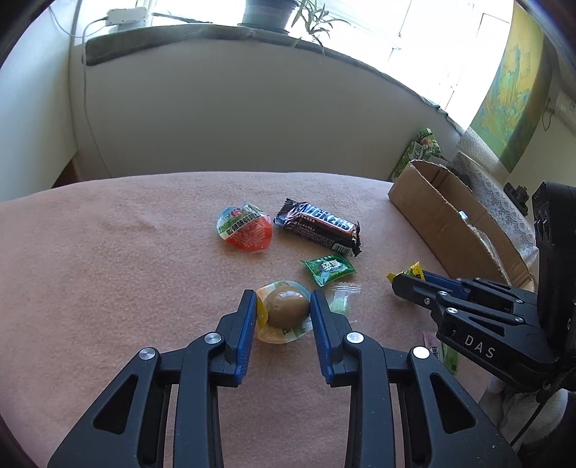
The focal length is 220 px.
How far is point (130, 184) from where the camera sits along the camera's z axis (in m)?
0.18

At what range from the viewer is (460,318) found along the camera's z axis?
0.258 feet

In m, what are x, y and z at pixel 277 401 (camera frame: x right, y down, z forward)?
(-0.004, 0.092, 0.101)

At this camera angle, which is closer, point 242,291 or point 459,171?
point 242,291

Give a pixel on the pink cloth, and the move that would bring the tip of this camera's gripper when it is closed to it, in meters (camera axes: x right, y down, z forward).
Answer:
(107, 270), offset (-0.124, -0.013, -0.011)

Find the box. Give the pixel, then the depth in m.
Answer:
(432,208), 0.212 m

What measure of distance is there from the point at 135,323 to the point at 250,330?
7.8cm

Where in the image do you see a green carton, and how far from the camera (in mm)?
(419, 151), 718 mm

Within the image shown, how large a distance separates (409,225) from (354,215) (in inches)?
3.42

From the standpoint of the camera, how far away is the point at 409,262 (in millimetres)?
204

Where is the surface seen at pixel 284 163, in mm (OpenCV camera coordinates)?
(3, -241, 680)

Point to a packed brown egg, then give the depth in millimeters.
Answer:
(288, 308), 106 millimeters

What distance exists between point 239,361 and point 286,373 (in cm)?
5.8

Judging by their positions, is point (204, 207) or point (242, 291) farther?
point (204, 207)

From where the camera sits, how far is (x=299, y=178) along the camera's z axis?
25.0 cm

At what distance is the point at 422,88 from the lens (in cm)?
57.7

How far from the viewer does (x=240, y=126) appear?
534mm

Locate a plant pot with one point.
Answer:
(266,14)

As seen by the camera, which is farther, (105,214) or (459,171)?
(459,171)

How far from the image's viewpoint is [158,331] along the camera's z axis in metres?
0.11

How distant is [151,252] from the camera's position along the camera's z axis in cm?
14.0

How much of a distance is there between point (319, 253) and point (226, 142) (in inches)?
19.80
